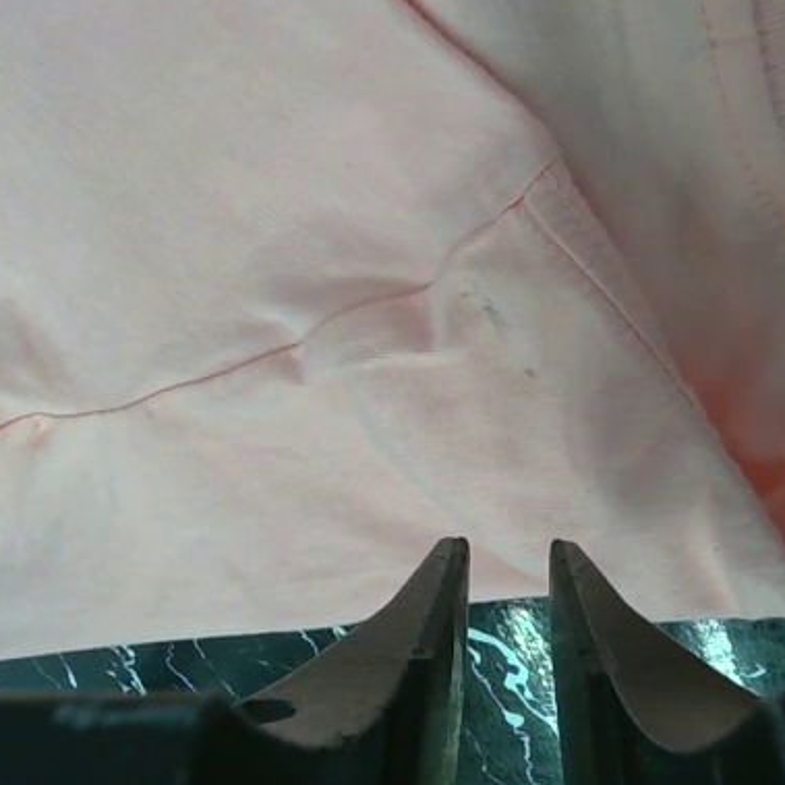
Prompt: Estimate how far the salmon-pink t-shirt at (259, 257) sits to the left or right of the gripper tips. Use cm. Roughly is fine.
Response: 6 to the left

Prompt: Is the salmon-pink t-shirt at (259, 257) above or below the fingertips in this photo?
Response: above

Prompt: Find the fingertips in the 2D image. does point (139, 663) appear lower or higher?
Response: lower

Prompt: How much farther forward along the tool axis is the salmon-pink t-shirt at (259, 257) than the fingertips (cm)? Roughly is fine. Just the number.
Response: 7

